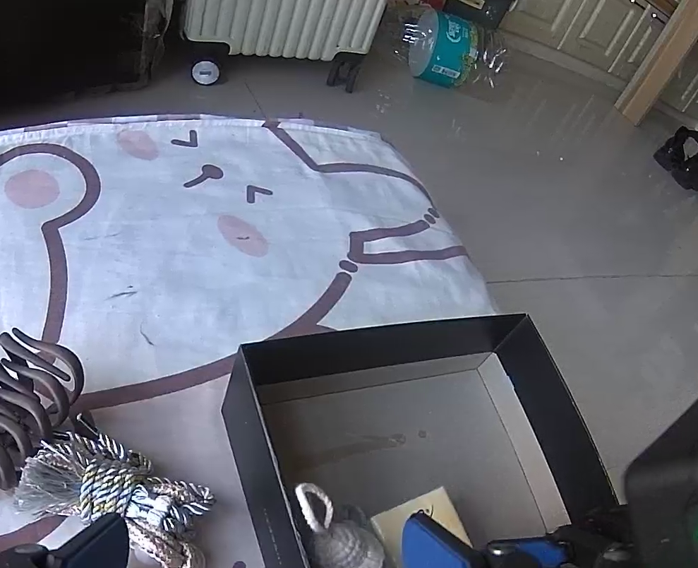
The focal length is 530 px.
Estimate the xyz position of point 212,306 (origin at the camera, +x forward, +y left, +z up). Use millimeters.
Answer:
(340, 90, -14)

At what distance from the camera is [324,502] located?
0.211 metres

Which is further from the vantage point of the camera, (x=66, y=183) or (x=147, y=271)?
(x=66, y=183)

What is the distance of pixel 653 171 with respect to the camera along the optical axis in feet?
4.751

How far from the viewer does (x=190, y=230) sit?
15.05 inches

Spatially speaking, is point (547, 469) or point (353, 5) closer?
point (547, 469)

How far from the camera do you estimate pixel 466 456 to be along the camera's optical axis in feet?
1.084

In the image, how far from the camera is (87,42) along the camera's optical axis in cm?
66.5

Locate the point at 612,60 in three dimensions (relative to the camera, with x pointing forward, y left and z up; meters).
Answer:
(1.807, -1.071, 0.946)

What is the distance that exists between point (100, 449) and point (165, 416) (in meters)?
0.052

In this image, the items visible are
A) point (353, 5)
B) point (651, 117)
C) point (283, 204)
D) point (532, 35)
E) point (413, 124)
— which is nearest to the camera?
point (283, 204)

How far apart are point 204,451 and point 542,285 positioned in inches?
25.68

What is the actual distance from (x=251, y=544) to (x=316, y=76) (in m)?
0.921

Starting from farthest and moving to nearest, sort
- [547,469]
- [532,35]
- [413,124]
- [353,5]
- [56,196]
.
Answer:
[532,35]
[413,124]
[353,5]
[56,196]
[547,469]

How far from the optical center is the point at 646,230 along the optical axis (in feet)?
3.668

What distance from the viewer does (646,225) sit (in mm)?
1139

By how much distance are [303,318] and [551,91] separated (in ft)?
4.797

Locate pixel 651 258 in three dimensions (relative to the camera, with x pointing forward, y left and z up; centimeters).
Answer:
(103.4, -67.1, 9.0)

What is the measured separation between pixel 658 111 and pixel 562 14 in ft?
2.567

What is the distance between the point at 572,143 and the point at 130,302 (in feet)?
4.080

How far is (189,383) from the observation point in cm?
29.8

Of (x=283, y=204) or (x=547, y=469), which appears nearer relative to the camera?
(x=547, y=469)

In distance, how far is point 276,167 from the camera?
1.521ft
